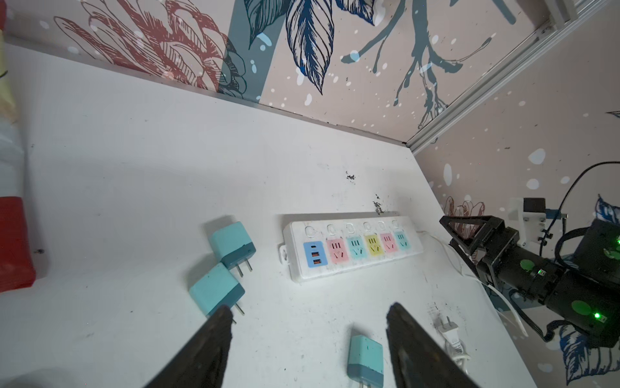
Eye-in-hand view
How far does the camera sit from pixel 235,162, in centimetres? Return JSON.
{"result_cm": 36.0}
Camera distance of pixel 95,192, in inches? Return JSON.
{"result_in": 9.7}
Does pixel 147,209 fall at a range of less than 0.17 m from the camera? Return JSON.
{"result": false}
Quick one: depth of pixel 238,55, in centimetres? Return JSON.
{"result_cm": 40.6}
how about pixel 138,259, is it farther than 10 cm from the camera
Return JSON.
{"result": true}
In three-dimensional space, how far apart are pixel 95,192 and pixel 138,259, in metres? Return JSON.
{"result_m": 0.089}
